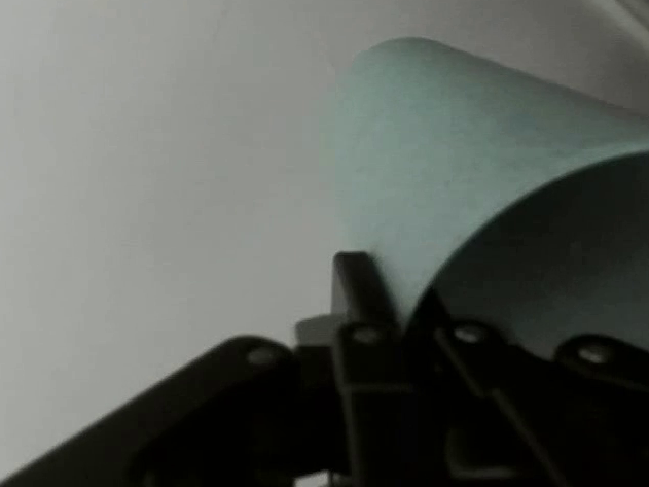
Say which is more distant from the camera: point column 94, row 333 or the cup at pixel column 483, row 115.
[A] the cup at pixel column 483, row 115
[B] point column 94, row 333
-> B
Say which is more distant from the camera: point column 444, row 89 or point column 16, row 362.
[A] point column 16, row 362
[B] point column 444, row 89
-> A
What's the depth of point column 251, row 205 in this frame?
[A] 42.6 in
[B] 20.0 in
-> B
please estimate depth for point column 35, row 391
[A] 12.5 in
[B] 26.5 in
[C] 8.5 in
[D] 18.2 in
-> D
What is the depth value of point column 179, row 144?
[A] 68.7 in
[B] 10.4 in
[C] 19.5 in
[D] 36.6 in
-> C
